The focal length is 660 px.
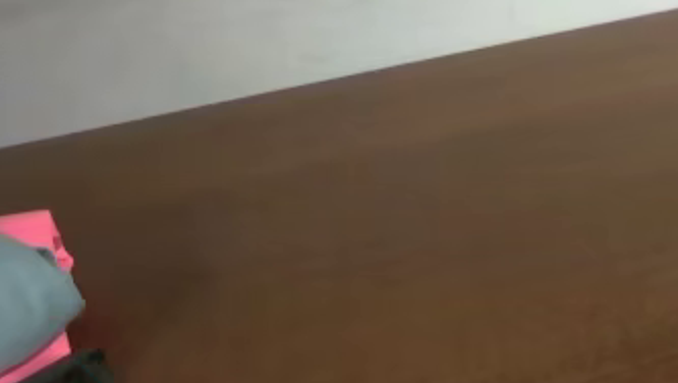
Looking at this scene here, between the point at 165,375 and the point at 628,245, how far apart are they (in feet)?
0.822

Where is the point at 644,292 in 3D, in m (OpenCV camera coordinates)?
(0.151, 0.051, 0.313)

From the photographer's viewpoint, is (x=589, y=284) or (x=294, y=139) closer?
(x=589, y=284)

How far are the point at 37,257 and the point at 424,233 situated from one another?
0.201m

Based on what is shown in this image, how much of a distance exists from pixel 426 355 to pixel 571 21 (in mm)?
404

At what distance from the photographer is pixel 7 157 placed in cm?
63.9

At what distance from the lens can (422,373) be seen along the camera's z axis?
1.025ft

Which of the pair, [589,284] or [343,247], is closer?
[589,284]

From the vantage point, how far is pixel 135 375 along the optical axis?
14.33 inches

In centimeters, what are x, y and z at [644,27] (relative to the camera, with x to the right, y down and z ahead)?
(28.0, -15.0, 56.5)

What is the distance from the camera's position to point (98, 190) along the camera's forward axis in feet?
1.794

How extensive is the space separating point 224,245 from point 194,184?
3.67 inches

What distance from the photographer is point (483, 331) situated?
0.323 m

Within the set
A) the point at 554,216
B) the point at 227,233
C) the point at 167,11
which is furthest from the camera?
the point at 167,11

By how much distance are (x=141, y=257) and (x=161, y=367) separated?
0.352 ft

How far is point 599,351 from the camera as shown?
293mm

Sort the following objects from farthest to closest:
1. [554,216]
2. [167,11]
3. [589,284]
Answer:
[167,11] > [554,216] > [589,284]

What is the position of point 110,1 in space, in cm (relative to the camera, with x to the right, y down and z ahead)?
(-19.2, -16.4, 59.0)

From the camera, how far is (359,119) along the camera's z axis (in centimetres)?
54.3

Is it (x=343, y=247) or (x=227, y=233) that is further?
(x=227, y=233)

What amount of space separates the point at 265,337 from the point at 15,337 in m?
0.112

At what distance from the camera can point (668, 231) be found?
1.125 feet

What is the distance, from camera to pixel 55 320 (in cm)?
33.5
